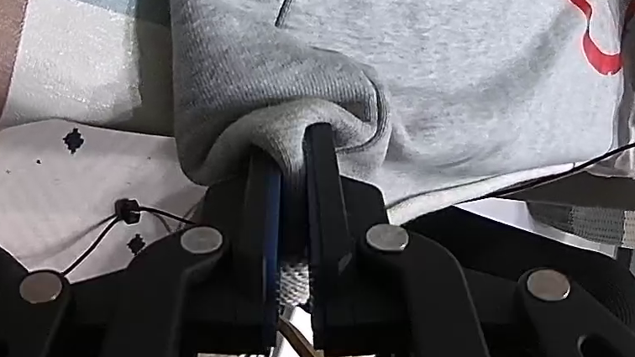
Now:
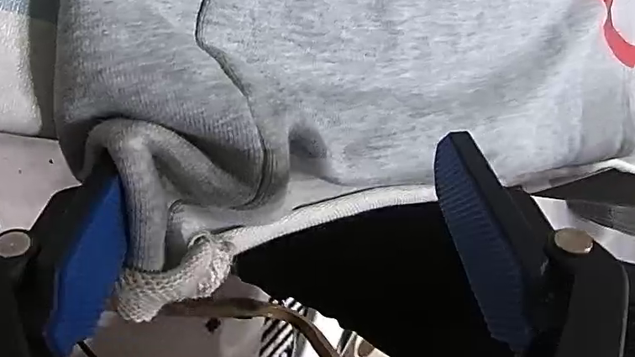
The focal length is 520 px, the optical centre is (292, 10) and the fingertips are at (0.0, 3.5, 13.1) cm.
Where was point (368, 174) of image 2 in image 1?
[423, 149]
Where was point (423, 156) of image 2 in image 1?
[458, 139]
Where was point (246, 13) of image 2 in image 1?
[315, 19]
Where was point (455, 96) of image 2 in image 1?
[470, 93]
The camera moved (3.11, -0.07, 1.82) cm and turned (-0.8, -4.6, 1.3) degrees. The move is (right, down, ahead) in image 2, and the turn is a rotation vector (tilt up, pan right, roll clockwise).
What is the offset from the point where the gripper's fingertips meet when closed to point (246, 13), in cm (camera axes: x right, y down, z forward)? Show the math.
Match in image 1: (315, 19)
Lens distortion: small
Without the rotation = (315, 19) rotated by (0.8, 4.6, -1.3) degrees = (357, 11)
Parallax in x = 357 - 246 = 111 px
Pixels from centre = 357 - 292 = 65 px
Depth = (focal length · move right - pixels from centre · move ahead) / parallax = (520 · 3.11 - 65 · 1.82) / 111 = (1617.2 - 118.3) / 111 = 1498.9 / 111 = 13.5 cm
Right of the camera = (x - centre x) · depth / focal length = (246 - 292) · 13.5 / 520 = -1.2 cm
Down from the camera = (y - centre y) · depth / focal length = (13 - 10) · 13.5 / 520 = 0.1 cm
Offset = (right, down, depth) - fingertips = (-1.2, 0.1, 13.5) - (0.0, 3.5, 13.1) = (-1.2, -3.4, 0.4) cm
Would the fingertips close on that exact spot? no
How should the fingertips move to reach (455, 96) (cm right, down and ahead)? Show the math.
Match in image 1: (470, 93)
Lens distortion: small
Without the rotation = (470, 93) rotated by (0.8, 4.6, -1.3) degrees = (519, 83)
Parallax in x = 519 - 455 = 64 px
Pixels from centre = 519 - 292 = 227 px
Depth = (focal length · move right - pixels from centre · move ahead) / parallax = (520 · 3.11 - 227 · 1.82) / 64 = (1617.2 - 413.14) / 64 = 1204.06 / 64 = 18.8 cm
Right of the camera ≈ 6.2 cm
Down from the camera ≈ 3.2 cm
Offset = (right, down, depth) - fingertips = (6.2, 3.2, 18.8) - (0.0, 3.5, 13.1) = (6.2, -0.3, 5.7) cm
Would the fingertips close on that exact spot? no
